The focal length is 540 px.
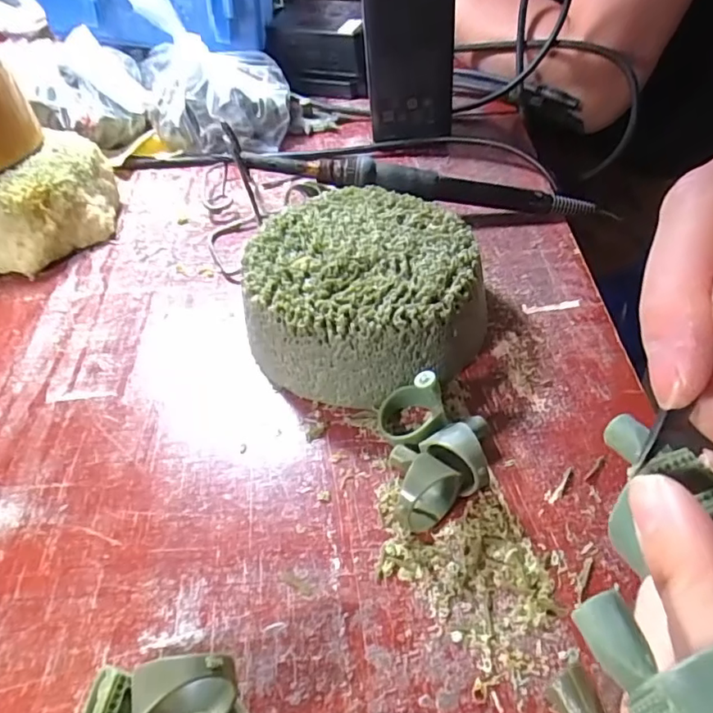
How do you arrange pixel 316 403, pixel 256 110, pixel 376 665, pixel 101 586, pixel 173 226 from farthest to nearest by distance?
pixel 256 110
pixel 173 226
pixel 316 403
pixel 101 586
pixel 376 665

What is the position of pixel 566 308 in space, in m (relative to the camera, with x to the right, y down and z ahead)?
(0.104, -0.024, 0.259)

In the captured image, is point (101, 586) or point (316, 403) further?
point (316, 403)

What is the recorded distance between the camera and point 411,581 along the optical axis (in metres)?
0.179

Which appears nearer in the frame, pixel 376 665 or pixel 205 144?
pixel 376 665

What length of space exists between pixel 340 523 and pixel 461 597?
4.9 cm

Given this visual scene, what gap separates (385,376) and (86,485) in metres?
0.122

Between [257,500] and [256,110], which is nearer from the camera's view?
[257,500]

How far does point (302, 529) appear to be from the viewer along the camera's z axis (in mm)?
197

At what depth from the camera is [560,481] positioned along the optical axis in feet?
0.647

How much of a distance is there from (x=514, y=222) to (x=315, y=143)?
0.162 m

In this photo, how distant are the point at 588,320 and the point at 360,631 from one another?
0.172 m

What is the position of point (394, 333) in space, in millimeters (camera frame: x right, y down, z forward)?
(15, -9, 208)

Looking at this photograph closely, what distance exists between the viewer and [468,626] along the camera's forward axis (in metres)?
0.168

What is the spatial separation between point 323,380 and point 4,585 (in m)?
0.128

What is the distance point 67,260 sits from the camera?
0.317 meters

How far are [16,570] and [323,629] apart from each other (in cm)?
10.9

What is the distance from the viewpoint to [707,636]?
77 mm

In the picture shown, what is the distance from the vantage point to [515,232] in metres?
0.305

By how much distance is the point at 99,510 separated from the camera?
0.694ft

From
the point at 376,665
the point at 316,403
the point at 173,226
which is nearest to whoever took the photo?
the point at 376,665

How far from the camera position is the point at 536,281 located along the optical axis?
27.5 centimetres

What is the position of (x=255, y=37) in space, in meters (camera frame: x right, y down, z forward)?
(-0.073, -0.234, 0.408)
